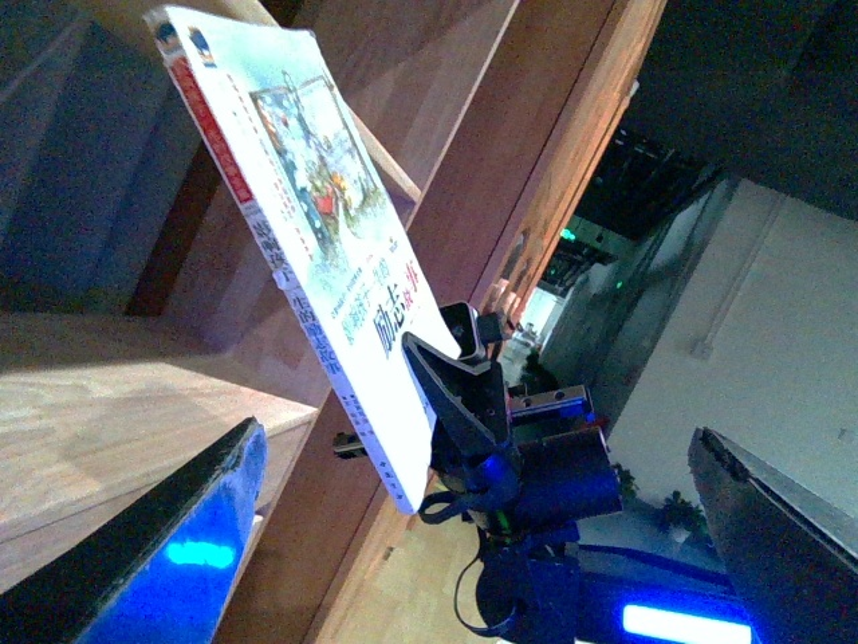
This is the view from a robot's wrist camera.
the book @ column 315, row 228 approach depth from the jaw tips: 0.127 m
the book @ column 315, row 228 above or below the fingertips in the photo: above
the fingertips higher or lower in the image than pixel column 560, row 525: higher
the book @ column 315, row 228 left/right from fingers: left: 0.054 m
